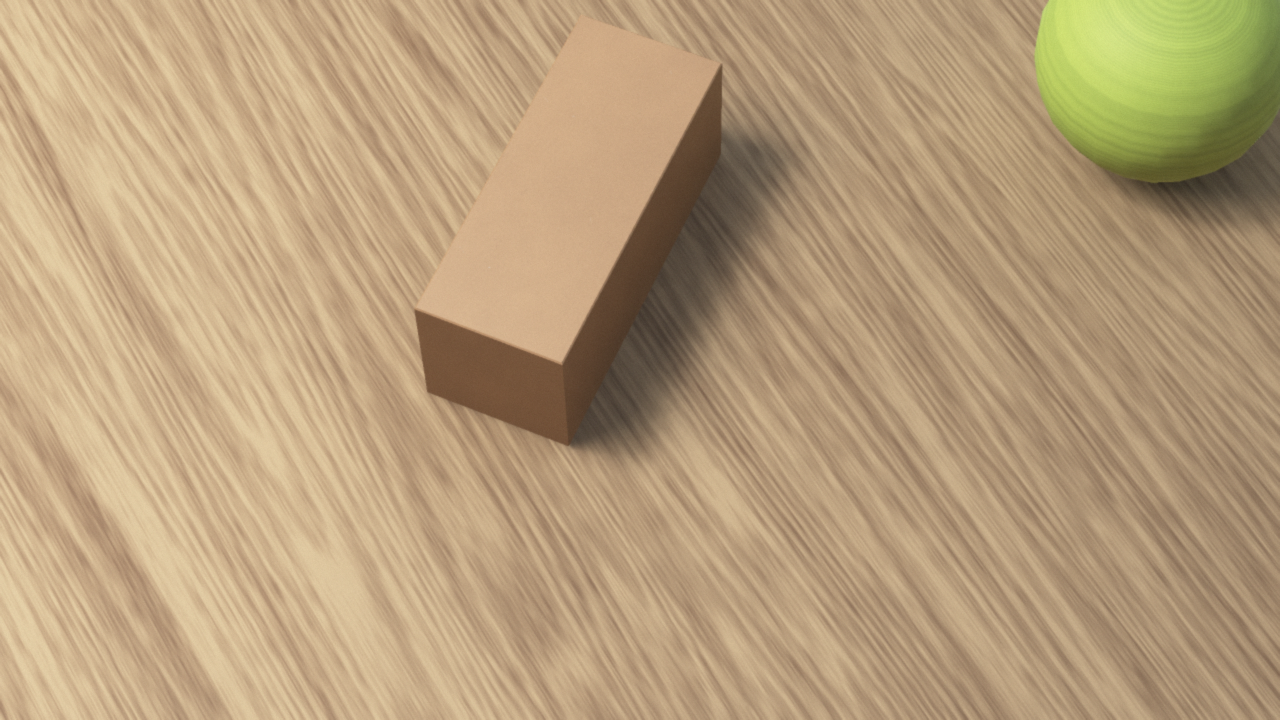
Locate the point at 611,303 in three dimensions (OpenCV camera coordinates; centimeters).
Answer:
(-0.8, -1.6, 79.4)

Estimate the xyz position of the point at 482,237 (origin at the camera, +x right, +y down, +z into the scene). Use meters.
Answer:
(-0.043, -0.033, 0.787)

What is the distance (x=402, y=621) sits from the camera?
2.556 ft

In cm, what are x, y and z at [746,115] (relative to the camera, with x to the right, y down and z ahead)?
(3.2, -7.3, 86.3)

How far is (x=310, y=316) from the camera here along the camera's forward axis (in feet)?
2.719

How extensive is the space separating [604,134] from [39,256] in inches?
6.77

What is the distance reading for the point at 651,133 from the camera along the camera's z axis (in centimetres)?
80.4

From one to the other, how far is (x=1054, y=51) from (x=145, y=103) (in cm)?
27.1

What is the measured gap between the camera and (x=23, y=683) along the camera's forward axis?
0.771 meters

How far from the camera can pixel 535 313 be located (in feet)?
2.542

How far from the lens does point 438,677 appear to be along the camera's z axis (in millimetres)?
770

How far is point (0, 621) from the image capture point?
0.781m

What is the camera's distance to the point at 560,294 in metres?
0.778

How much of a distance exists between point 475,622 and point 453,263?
9.7cm

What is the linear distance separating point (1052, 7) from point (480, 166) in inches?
6.82

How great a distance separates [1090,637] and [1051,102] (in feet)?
0.511

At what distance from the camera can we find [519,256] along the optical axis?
784mm

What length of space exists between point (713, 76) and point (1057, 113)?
9.9cm
